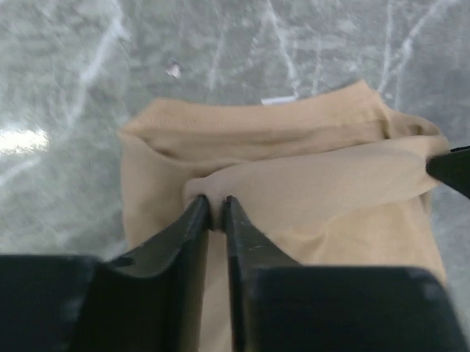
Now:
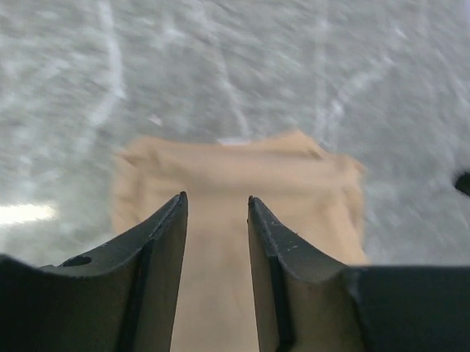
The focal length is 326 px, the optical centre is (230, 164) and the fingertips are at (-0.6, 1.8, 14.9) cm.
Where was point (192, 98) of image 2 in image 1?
[224, 37]
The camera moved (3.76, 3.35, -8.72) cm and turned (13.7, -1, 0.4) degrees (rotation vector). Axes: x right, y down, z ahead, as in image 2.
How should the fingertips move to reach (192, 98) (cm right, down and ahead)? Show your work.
Match in image 1: (224, 37)
Lens distortion: small
Without the rotation = (224, 37) rotated by (-13.7, 1, -0.4) degrees = (229, 121)
Shift in x = 229 - 192 = 37 px
Pixels from centre = 229 - 230 = -1 px
Depth = (focal length * move right - pixels from centre * move ahead) / shift = (326 * 3.76 - (-1) * (-8.72)) / 37 = (1225.76 - 8.72) / 37 = 1217.04 / 37 = 32.9 cm
Right of the camera = (x - centre x) * depth / focal length = (192 - 230) * 32.9 / 326 = -3.8 cm
Down from the camera = (y - centre y) * depth / focal length = (98 - 164) * 32.9 / 326 = -6.7 cm
Offset = (right, down, depth) - fingertips = (-3.8, -6.7, 32.9) - (-0.6, 1.8, 14.9) = (-3.2, -8.5, 18.0) cm
Between the fingers? no
